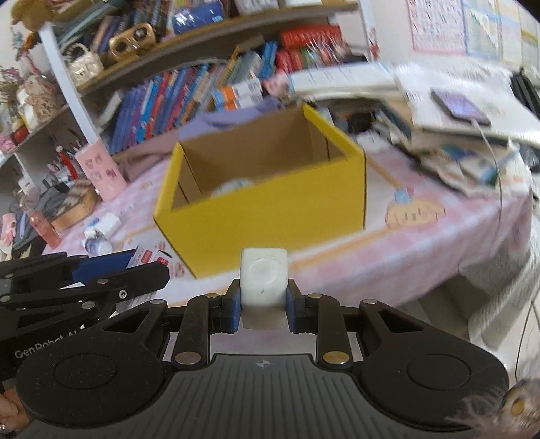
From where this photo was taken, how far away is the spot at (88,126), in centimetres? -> ~62 cm
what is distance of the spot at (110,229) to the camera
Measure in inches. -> ~18 in
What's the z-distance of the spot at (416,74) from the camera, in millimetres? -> ~409 mm
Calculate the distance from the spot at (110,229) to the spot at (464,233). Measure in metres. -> ~0.65 m
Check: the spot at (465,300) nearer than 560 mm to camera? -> no
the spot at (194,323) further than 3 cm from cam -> yes
